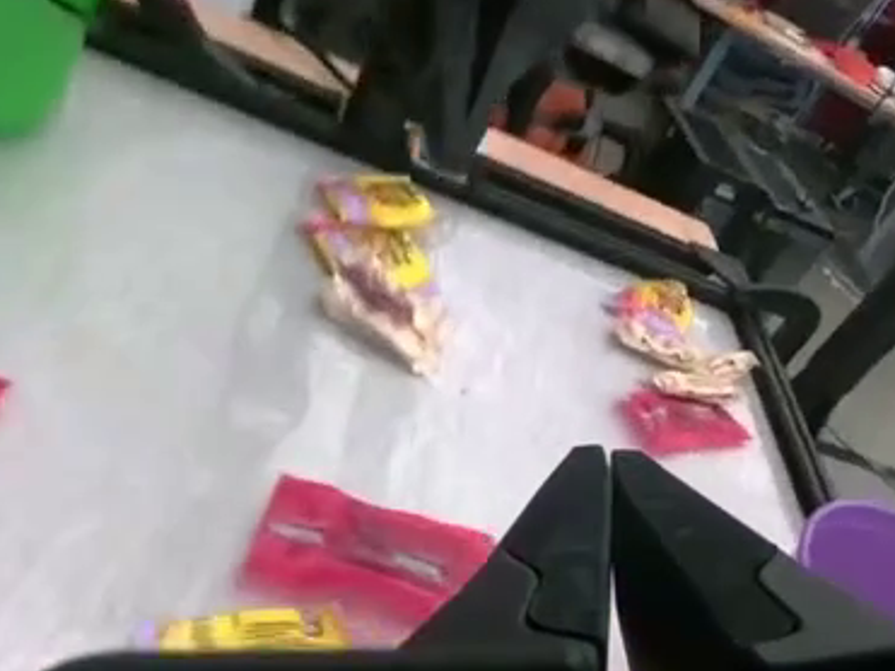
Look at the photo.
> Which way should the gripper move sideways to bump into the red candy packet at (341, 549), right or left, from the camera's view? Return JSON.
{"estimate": "left"}
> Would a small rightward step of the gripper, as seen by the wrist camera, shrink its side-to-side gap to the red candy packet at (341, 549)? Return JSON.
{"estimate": "no"}
